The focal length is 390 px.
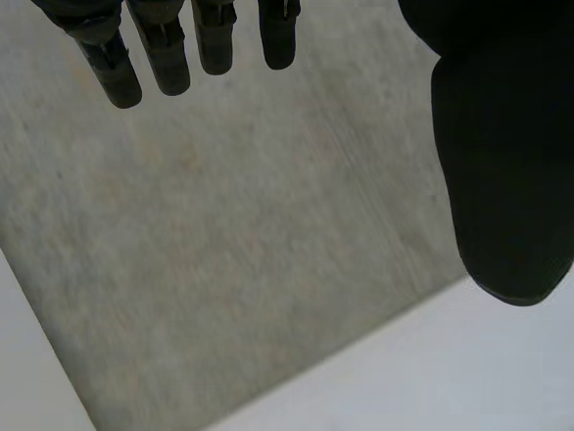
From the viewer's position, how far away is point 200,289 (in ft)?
2.065

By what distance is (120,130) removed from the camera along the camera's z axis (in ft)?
2.056

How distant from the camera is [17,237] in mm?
608

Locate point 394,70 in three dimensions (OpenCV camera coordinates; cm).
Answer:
(19.2, -26.0, 68.1)

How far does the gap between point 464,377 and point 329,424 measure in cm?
17.9

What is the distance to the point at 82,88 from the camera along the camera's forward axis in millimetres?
623

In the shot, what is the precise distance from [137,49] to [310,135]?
31.9cm

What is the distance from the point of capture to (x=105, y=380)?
0.610m

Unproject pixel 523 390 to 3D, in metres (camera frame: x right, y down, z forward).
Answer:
(0.250, 0.185, 0.400)

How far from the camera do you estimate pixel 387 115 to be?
677 millimetres

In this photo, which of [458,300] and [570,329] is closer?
[570,329]

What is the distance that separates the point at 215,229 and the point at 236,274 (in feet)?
0.270

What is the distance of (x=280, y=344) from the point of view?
2.101ft

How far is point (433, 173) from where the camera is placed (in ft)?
2.239

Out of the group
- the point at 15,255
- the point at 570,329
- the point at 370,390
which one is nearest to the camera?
the point at 570,329

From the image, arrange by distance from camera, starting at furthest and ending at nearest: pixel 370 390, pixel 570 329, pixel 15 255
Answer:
pixel 15 255, pixel 370 390, pixel 570 329

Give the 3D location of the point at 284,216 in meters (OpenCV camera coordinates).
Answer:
(-0.004, 0.002, 0.649)

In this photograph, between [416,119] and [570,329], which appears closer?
[570,329]

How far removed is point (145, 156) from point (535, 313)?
0.617 metres

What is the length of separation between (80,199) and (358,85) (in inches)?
19.81

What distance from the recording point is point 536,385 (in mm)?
398
